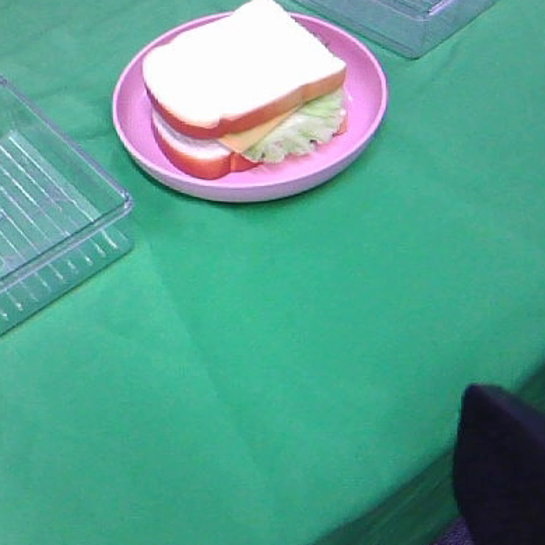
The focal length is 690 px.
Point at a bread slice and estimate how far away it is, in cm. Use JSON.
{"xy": [249, 66], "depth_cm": 50.7}
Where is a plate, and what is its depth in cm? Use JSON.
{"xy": [298, 173], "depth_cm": 48.1}
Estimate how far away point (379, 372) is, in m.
0.41
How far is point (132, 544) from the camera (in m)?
0.36
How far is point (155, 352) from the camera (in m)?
0.43
